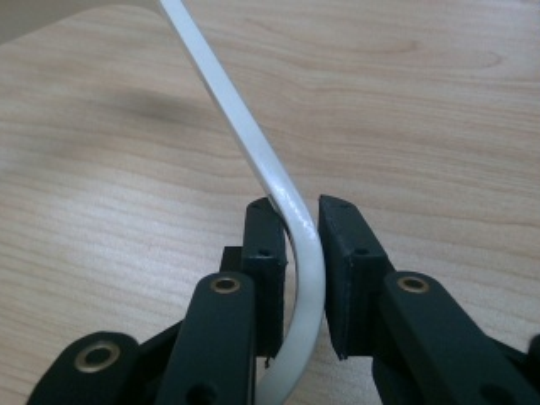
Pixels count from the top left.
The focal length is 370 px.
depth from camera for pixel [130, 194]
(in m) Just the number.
0.162
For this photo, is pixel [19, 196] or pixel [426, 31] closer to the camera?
pixel [19, 196]
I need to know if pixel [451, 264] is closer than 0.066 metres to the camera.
nope
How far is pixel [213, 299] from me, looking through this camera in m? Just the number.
0.066
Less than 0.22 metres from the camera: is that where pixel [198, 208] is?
yep
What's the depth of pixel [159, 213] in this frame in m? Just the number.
0.157
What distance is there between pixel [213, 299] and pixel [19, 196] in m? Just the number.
0.145
